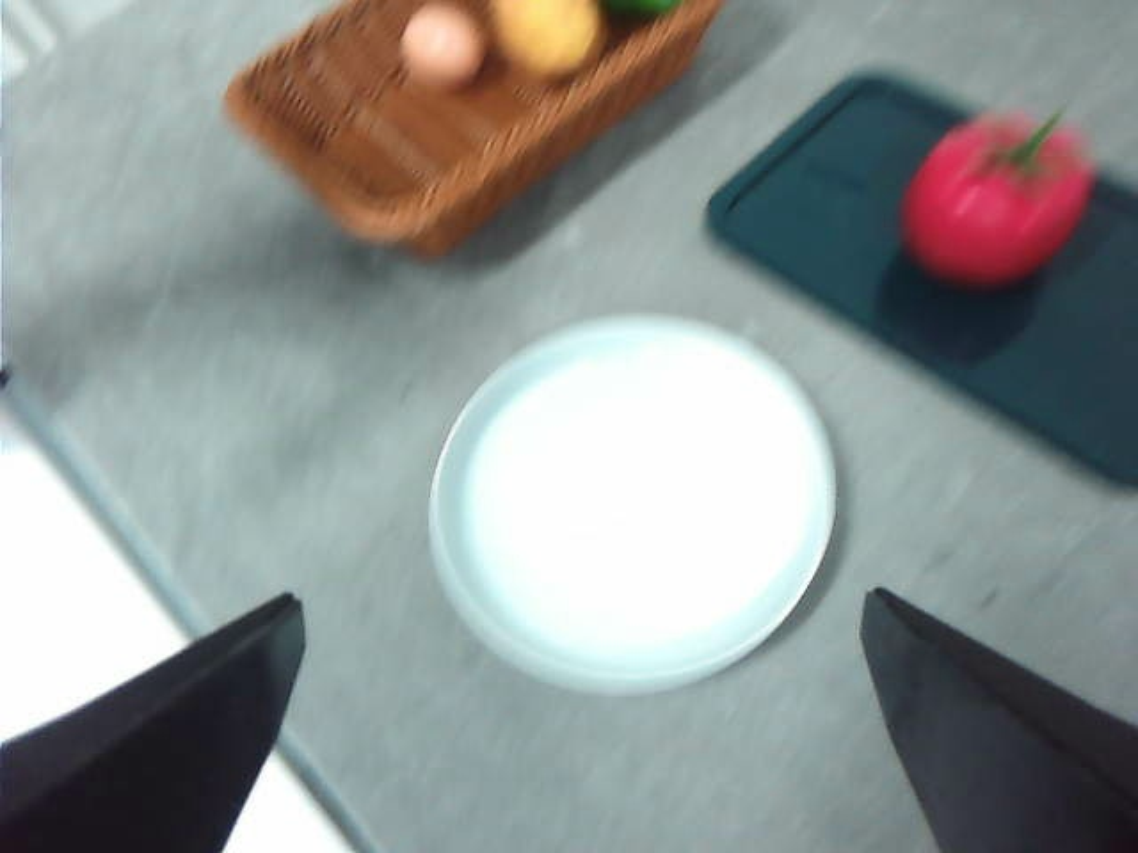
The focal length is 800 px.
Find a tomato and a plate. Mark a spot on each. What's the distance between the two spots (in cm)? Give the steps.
Tomato: pixel (993, 201), depth ≈ 36.1 cm
Plate: pixel (632, 502), depth ≈ 38.5 cm
Difference in the image plane ≈ 21.1 cm
Depth difference = 38.5 - 36.1 = 2.4 cm
Total distance = sqrt(difference in the image plane^2 + depth difference^2) = sqrt(21.1^2 + 2.4^2) = 21.2 cm
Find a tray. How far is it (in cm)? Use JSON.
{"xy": [1067, 354], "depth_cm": 38.5}
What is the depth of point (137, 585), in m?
0.411
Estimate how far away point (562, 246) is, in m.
0.473
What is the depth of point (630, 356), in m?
0.419
